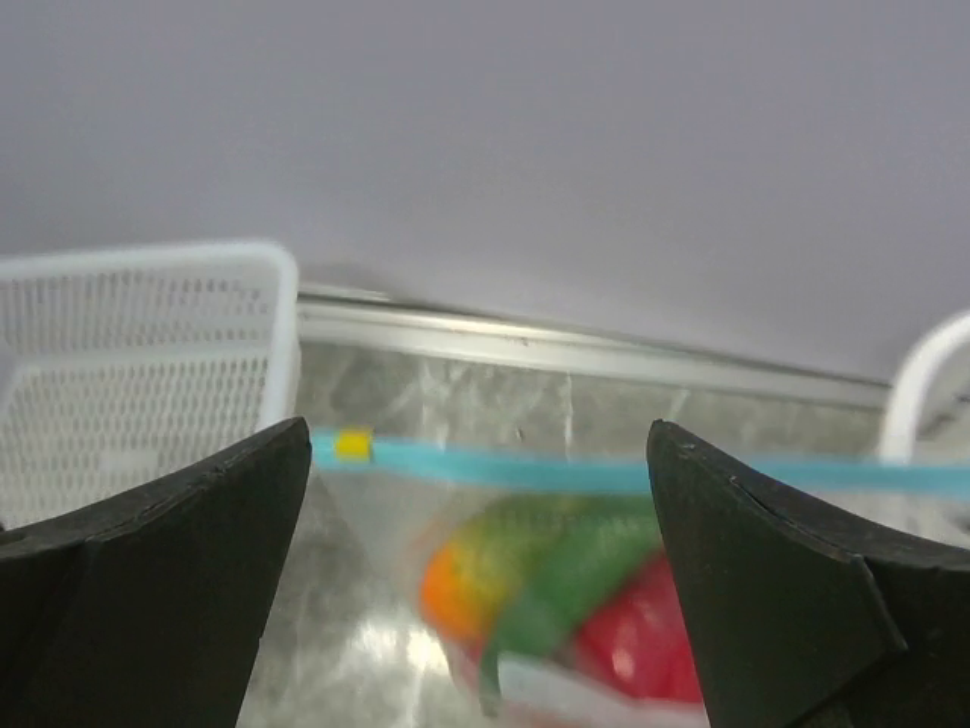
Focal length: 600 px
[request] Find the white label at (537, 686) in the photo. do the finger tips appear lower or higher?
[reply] higher
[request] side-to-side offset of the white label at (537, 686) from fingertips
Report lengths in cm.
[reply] right by 2.3
